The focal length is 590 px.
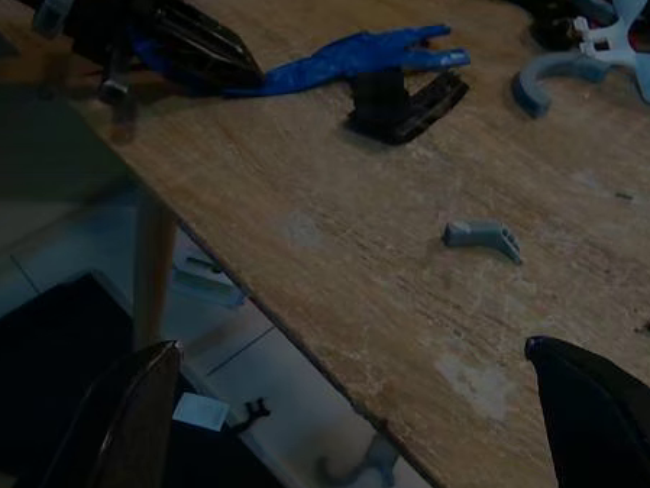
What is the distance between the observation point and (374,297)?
23.4 cm

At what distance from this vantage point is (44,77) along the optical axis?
0.325 metres

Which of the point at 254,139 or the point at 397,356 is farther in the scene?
the point at 254,139

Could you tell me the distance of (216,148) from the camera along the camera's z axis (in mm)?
297

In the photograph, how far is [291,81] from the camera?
1.056 ft

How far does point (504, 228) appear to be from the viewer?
0.256 m

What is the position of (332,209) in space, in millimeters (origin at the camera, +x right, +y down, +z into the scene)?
(3, -16, 270)

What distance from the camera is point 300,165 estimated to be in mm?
291

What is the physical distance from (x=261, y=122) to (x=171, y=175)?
2.47 inches

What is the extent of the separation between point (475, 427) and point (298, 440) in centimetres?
77.8

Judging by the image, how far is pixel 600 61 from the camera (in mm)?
345

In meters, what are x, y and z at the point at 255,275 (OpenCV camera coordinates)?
(-0.028, 0.013, 0.238)

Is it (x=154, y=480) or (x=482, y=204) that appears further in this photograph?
(x=482, y=204)

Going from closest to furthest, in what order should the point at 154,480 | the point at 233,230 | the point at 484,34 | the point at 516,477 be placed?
the point at 154,480, the point at 516,477, the point at 233,230, the point at 484,34

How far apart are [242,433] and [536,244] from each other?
76.7 cm

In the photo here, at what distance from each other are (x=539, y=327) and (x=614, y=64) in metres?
0.200

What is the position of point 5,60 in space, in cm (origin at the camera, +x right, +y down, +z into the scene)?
(-18.2, -10.5, 33.6)

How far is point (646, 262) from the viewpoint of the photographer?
0.843 feet

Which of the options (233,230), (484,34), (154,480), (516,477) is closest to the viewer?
(154,480)

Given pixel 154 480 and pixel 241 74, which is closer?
pixel 154 480

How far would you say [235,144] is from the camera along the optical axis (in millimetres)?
301

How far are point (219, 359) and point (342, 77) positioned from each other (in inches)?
30.82

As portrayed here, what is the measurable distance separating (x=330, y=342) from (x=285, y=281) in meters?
0.034
